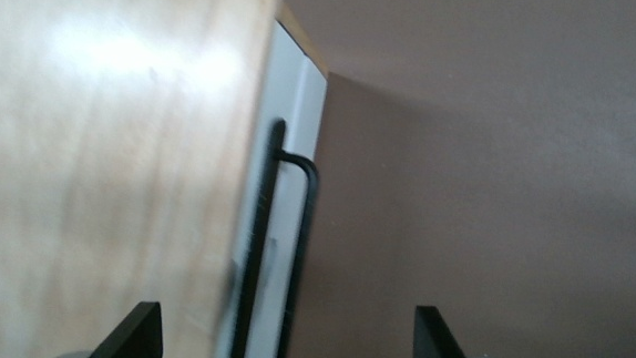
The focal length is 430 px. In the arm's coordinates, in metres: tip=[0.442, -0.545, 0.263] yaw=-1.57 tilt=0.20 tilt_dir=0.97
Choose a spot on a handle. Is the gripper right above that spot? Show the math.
Handle: pixel (296, 263)
Where the gripper would land: (350, 235)
Gap right in the image: about -0.021 m
Gap up in the image: about 0.004 m
Image right, in the arm's axes = (cos(yaw), sin(yaw)) = (cos(-1.57), sin(-1.57)) = (0.001, -1.000)
Image up, in the arm's axes = (-sin(yaw), cos(yaw)) = (1.000, 0.001)
Move = gap right * image right + gap up * image up = -0.021 * (0.001, -1.000) + 0.004 * (1.000, 0.001) = (0.004, 0.021) m
Target = tip + move = (0.442, -0.545) + (0.004, 0.021) = (0.446, -0.524) m
Distance to move = sqrt(0.004^2 + 0.021^2) = 0.021 m
Lined up (within 0.02 m)? 0.021 >= 0.02, so no
